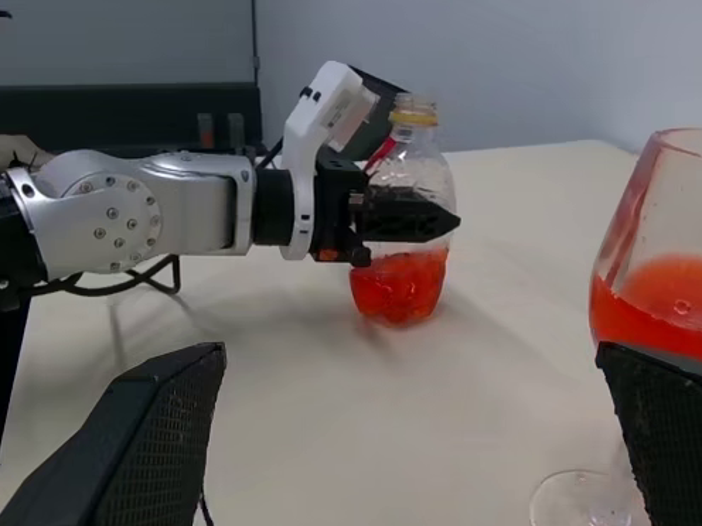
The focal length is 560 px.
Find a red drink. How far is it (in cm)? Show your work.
Pixel: (395, 291)
Opposite edges: (354, 295), (441, 284)
Size in the image = sqrt((441 - 354)^2 + (295 - 284)^2) = 88 px
True size ≈ 6.3 cm
Depth = focal length * true size / size in the image = 560 * 6.3 / 88 = 40.1 cm
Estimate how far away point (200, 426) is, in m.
0.088
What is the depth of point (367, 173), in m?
0.359
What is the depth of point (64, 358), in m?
0.368
